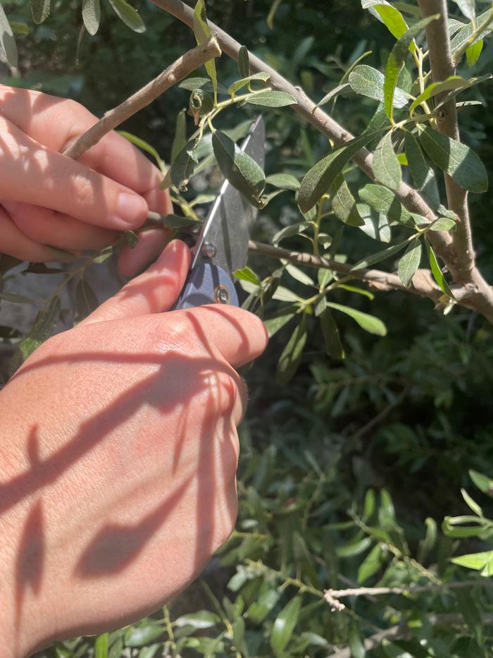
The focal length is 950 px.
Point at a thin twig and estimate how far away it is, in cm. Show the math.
Location: (346, 269)
Endpoints: (248, 245), (441, 292)
Size in the image = √((441 - 248)² + (292 - 245)²) = 199 px
Actual size ≈ 9.8 cm
Depth = focal length · actual size / size in the image = 950 · 9.8 / 199 = 46.8 cm
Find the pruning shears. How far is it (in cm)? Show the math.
Location: (224, 238)
Endpoints: (201, 305), (260, 116)
Size in the image = √((260 - 201)² + (305 - 116)²) = 198 px
Actual size ≈ 10.2 cm
Depth = focal length · actual size / size in the image = 950 · 10.2 / 198 = 48.9 cm
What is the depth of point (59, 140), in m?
0.477
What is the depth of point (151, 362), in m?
0.413
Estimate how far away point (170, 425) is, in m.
0.412
